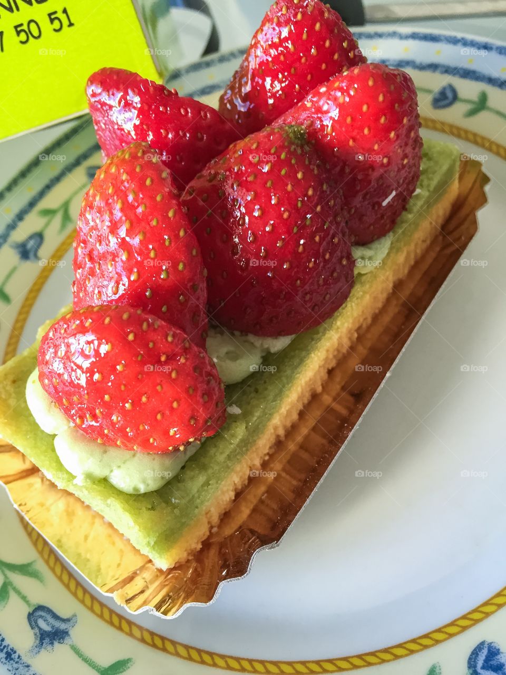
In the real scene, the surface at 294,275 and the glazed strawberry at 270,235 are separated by 0.4in, point to point.
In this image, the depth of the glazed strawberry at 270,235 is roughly 6.1in.
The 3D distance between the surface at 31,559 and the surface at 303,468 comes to 2.4in.
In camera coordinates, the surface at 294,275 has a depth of 6.3in.
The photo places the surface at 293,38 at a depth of 6.7in.
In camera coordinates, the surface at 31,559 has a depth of 7.1in.
